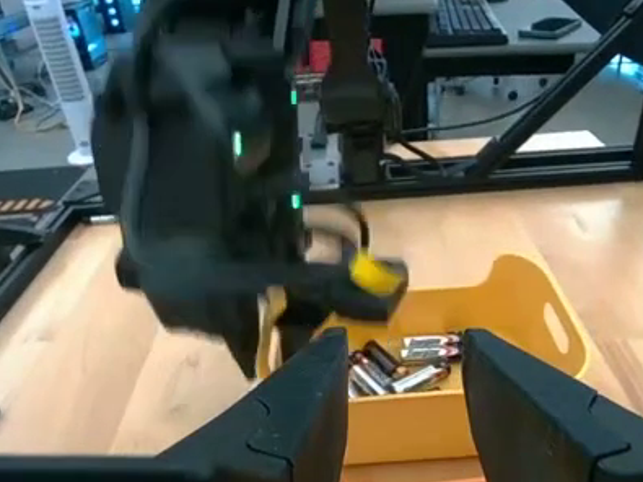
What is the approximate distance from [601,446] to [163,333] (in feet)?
1.524

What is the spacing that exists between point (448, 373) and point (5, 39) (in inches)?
189.85

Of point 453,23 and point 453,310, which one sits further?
point 453,23

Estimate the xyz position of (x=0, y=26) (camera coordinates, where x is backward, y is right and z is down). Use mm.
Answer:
(-4103, -2344, -1568)

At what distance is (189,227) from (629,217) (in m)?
0.533

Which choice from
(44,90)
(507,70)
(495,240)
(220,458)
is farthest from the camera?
(44,90)

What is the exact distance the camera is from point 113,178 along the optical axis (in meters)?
0.223

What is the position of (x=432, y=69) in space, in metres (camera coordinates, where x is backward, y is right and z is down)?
(-1.050, 0.222, -0.343)

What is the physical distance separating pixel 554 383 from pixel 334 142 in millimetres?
709

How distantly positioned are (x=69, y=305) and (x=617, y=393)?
19.63 inches

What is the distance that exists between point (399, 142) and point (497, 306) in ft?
1.130

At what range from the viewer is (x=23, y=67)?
168.96 inches

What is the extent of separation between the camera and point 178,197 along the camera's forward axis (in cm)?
22.4

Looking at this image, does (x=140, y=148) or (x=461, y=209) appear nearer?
(x=140, y=148)

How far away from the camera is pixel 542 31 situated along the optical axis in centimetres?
102.8

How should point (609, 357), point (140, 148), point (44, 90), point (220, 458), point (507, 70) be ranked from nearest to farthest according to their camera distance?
point (220, 458) < point (140, 148) < point (609, 357) < point (507, 70) < point (44, 90)

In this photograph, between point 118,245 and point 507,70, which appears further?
point 507,70

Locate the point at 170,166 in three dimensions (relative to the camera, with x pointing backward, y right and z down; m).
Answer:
(-0.221, -0.061, -0.030)

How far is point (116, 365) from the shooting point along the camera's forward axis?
0.456 meters

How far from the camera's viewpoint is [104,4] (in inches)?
192.82

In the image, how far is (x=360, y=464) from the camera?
1.121ft

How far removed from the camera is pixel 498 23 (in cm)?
107.4

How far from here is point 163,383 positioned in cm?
43.2
